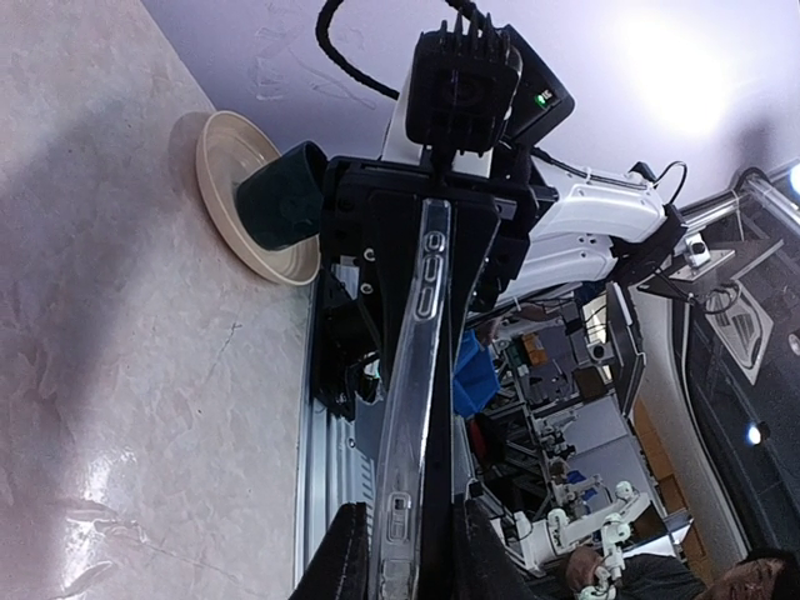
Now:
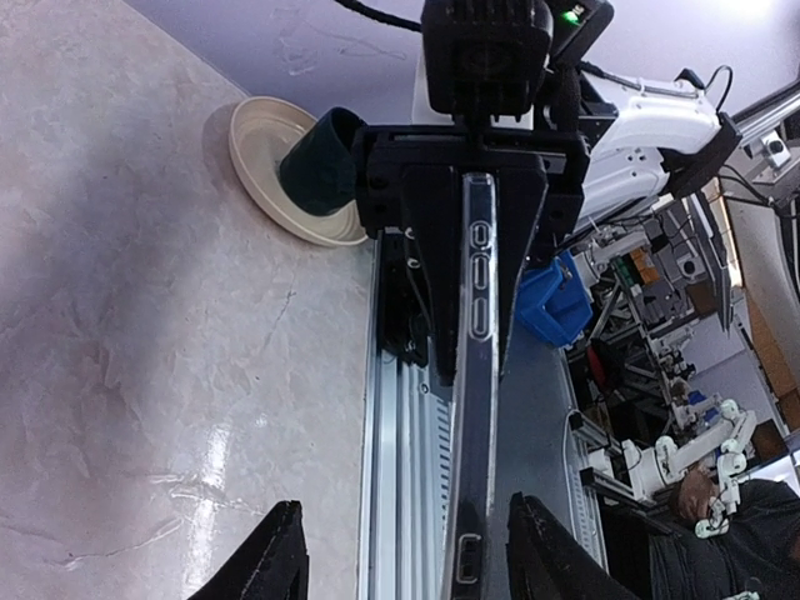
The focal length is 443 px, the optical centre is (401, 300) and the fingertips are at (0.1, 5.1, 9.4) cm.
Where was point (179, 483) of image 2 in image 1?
[115, 522]
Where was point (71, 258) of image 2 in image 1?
[20, 232]
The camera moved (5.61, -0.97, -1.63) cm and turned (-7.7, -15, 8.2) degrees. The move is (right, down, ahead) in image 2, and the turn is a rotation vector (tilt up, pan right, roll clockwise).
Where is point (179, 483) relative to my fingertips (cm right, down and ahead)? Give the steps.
In image 1: (115, 522)
Lens distortion: too large to triangulate
Depth by eye ≈ 22.4 cm
Right of the camera ≈ -13.1 cm
Down from the camera ≈ 10.8 cm
Offset = (right, down, depth) − fingertips = (-13.1, 10.8, 22.4) − (0.1, 5.1, 9.4) = (-13.2, 5.7, 13.0) cm
Would closing now pinch that exact spot? no
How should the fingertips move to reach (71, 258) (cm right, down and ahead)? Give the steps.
In image 1: (20, 232)
Lens distortion: too large to triangulate
Depth by eye ≈ 22.9 cm
Right of the camera ≈ -21.2 cm
Down from the camera ≈ -2.7 cm
Offset = (right, down, depth) − fingertips = (-21.2, -2.7, 22.9) − (0.1, 5.1, 9.4) = (-21.3, -7.8, 13.5) cm
Would closing now pinch that exact spot? no
